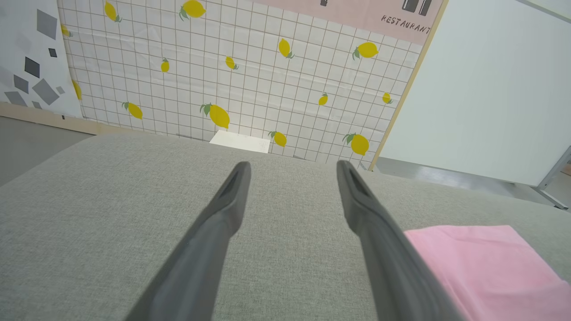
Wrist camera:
The camera sees the spot at pixel (518, 117) at a depth of 1.015 m.
The camera is separated from the spot at pixel (328, 195) by 0.312 m.
Of the spot at pixel (264, 62) and the spot at pixel (86, 238), the camera is closer to the spot at pixel (86, 238).
